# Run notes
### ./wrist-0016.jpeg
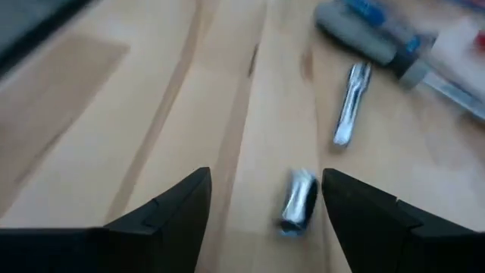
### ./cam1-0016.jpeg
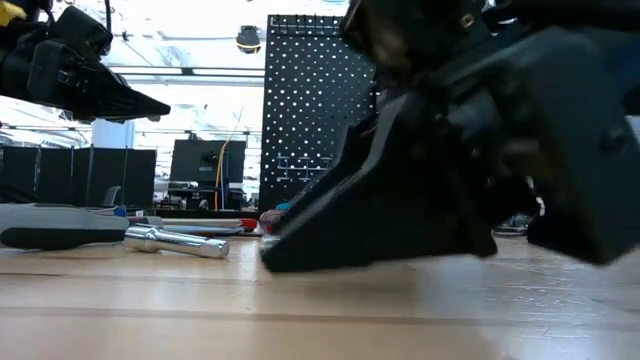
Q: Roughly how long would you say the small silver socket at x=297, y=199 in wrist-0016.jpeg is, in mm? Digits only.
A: 30
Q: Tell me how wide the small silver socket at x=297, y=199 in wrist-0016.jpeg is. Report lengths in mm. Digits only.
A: 13
